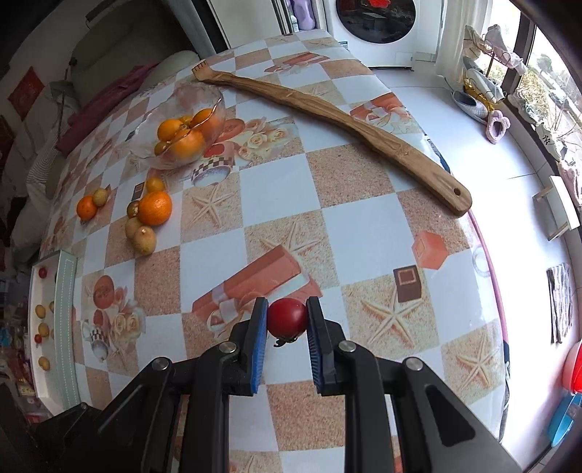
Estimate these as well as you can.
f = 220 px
- the point at (295,87) farther than the long wooden back scratcher located at (345,120) by: 4.8 cm
- camera range to the red tomato located at (287,317): 10.7 cm
- the point at (144,98) distance from viewpoint: 33.0 cm
- direct distance the long wooden back scratcher located at (345,120)–the red tomato located at (287,317): 18.9 cm
- the point at (139,135) vs the point at (280,424) nearer camera: The point at (280,424)
